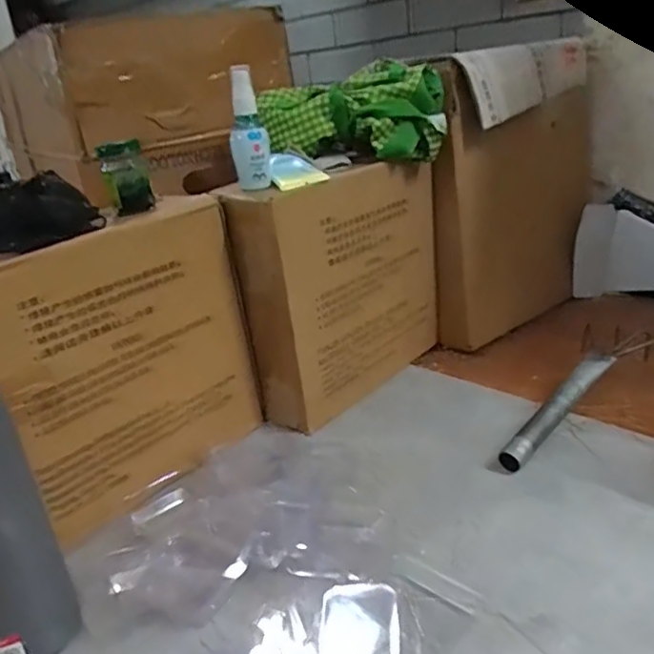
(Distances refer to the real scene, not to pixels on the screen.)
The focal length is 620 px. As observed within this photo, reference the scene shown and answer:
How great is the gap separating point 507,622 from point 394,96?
54.9 cm

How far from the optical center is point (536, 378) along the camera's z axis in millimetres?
795

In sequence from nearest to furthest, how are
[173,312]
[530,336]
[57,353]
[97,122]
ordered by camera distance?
[57,353], [173,312], [97,122], [530,336]

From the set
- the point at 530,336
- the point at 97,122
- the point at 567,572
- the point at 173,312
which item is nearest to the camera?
the point at 567,572

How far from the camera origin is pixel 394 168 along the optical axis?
28.74 inches

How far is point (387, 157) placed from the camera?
27.57 inches

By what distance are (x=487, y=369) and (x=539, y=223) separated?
237 mm

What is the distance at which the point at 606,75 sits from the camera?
0.930 m

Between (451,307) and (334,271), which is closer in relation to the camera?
(334,271)

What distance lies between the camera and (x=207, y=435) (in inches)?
26.40

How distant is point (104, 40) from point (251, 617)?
0.691 metres

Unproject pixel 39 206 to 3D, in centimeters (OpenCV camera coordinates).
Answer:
(-25.2, -10.6, 54.0)

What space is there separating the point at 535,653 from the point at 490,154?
1.910ft

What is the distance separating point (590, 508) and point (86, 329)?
0.478 m

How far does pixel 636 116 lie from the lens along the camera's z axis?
925 mm

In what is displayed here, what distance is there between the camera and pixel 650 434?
0.643 metres

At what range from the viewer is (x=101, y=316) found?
566mm

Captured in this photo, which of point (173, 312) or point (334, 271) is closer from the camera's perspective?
point (173, 312)

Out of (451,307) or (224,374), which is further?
(451,307)

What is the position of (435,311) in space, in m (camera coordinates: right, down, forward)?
(0.152, -0.022, 0.864)

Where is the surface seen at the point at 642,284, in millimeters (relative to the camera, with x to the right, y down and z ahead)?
(500, -67, 977)

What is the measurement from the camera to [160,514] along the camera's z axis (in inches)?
24.91

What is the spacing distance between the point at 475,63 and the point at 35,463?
653mm
